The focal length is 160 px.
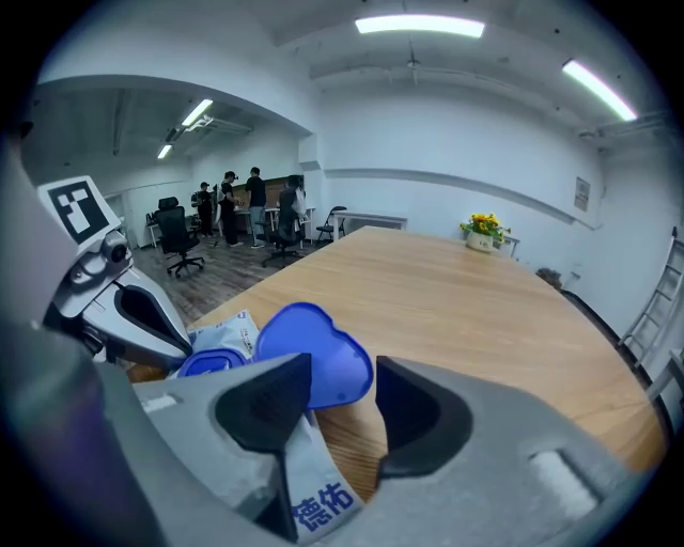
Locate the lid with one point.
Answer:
[322,353]

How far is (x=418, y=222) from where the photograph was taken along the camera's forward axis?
2576mm

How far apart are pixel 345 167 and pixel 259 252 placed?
2.170 m

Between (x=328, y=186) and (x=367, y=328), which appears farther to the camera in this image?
(x=328, y=186)

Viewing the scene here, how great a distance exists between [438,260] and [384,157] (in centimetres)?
262.4

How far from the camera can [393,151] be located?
2152 mm

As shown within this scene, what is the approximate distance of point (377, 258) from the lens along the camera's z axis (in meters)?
0.422

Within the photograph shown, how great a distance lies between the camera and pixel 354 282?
0.290m

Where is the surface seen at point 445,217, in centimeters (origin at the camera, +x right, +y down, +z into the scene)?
(167.2, -96.9, 237.0)

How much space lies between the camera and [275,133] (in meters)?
2.607

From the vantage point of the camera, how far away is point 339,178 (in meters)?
2.712

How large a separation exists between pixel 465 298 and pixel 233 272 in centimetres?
244.5

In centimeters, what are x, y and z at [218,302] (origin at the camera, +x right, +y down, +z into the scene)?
(-125.3, 27.5, 134.3)

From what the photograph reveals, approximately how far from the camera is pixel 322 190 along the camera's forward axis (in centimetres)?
280.8

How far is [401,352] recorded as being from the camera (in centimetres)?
15.5

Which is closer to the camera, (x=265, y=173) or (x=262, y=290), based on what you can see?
(x=262, y=290)

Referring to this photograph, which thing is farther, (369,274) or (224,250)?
(224,250)

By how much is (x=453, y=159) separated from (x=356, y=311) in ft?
9.744
